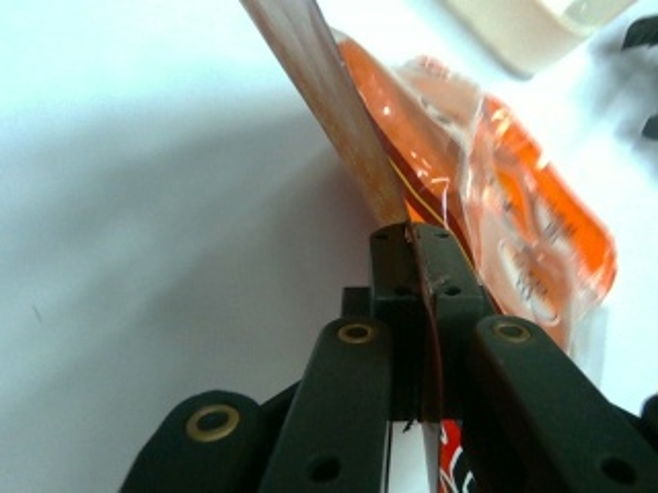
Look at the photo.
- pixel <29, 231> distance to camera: 17.1 centimetres
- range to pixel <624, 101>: 31.9 centimetres
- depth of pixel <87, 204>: 18.0 centimetres
